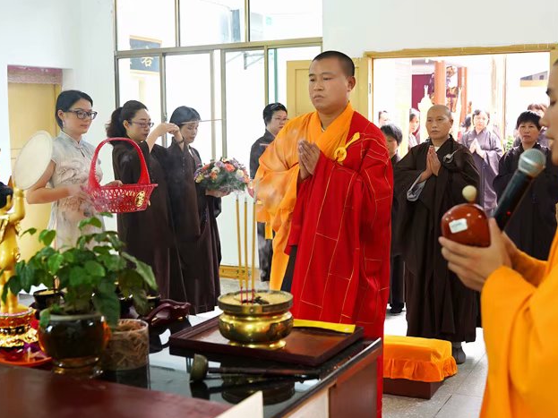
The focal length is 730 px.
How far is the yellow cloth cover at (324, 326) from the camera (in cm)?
185.2
